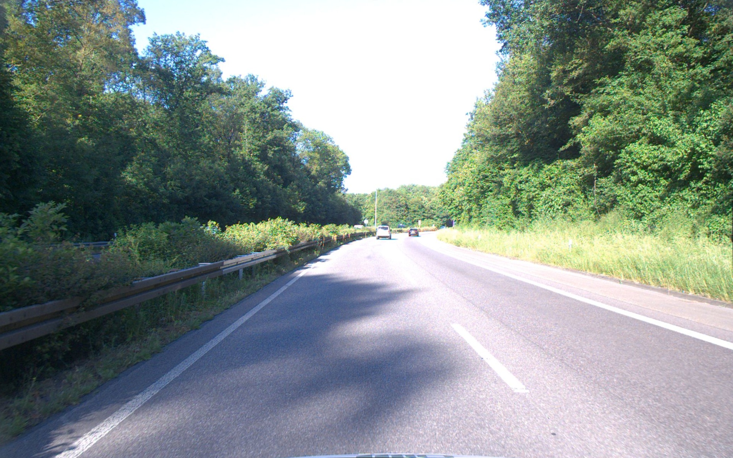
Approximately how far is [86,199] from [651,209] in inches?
1376

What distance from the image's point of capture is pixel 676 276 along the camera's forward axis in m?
16.4

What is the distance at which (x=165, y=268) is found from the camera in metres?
11.1

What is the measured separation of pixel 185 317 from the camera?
9.88 m

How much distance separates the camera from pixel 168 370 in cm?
653

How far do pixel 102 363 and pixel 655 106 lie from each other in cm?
2597

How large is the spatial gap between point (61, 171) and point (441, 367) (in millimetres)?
41504

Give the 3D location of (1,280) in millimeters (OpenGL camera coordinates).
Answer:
(-3276, -463, -5446)

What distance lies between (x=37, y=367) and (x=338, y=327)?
14.5ft

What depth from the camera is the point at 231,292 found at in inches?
553

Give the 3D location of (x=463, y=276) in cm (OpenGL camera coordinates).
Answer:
(299, -158, -2022)

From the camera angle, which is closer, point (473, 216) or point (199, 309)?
point (199, 309)

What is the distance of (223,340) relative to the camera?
27.4 feet

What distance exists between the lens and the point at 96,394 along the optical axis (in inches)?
222

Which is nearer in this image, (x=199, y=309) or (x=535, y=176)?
(x=199, y=309)

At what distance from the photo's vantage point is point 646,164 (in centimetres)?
2692

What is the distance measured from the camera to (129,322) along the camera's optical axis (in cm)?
811

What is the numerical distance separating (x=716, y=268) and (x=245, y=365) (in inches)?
504

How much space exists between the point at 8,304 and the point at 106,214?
4617 centimetres

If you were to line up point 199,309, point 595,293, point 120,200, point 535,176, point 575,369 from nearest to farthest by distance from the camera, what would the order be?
point 575,369 < point 199,309 < point 595,293 < point 535,176 < point 120,200

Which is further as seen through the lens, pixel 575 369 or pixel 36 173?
pixel 36 173

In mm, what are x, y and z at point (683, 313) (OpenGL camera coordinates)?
(5923, -1596, -11722)

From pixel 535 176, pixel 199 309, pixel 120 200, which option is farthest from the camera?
pixel 120 200
